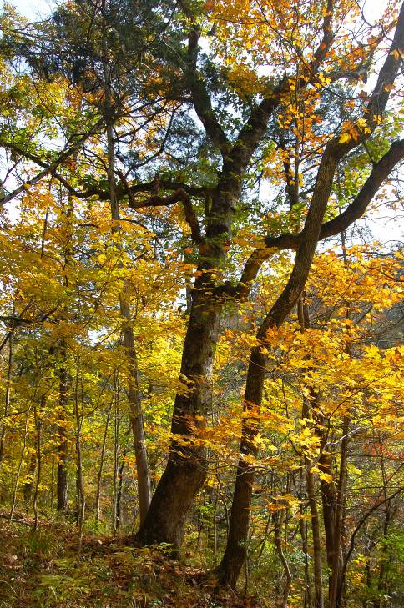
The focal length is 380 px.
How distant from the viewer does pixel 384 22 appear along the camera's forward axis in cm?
404

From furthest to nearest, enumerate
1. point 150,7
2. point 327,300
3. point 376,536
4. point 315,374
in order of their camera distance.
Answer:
point 376,536 → point 327,300 → point 150,7 → point 315,374

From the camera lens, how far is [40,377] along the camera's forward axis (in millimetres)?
5386

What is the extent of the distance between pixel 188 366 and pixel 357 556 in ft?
23.0

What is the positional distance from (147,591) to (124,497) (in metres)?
13.4

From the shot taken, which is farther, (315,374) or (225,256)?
(225,256)

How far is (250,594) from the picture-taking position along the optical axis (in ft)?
16.7

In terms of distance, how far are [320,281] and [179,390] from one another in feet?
10.5

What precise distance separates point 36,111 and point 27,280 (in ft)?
14.6

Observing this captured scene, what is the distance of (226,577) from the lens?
4775 millimetres

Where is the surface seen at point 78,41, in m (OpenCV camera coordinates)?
(-1.86, -3.97, 5.85)

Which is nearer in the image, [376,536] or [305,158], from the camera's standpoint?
[305,158]

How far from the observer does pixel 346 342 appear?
18.1 ft

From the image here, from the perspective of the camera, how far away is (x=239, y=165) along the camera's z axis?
6747 mm

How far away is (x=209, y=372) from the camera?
568cm

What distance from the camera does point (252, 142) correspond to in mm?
6858

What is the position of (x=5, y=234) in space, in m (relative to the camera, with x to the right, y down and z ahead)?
(-1.90, -0.67, 3.73)

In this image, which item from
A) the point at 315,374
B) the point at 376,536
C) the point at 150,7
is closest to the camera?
the point at 315,374

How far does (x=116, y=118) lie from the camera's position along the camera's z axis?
625 centimetres

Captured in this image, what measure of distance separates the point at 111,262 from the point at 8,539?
122 inches

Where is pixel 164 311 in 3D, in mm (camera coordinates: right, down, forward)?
(-569, 114, 5763)

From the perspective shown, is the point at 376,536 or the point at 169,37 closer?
the point at 169,37

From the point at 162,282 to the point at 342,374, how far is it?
2.31 m
